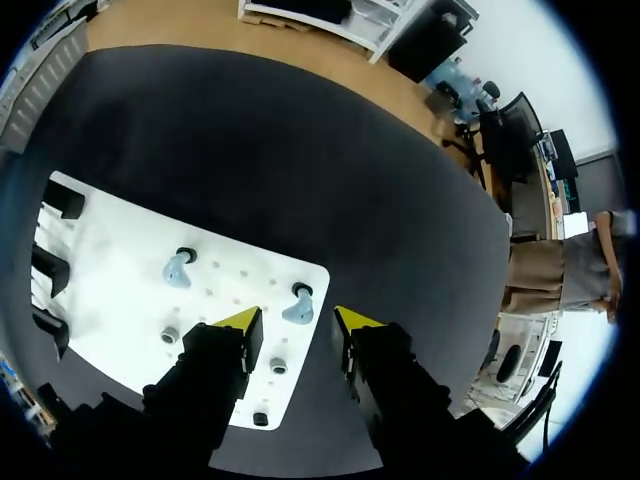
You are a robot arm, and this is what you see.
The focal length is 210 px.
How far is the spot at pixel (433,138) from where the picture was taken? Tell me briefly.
Close to 124.0 centimeters.
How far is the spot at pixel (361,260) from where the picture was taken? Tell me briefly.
Close to 16.9 centimeters.
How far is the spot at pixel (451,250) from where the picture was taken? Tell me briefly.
Close to 20.4 centimeters.
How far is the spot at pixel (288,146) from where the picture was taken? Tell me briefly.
Close to 16.1 centimeters.
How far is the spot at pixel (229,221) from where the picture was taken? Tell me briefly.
Close to 14.3 centimeters.
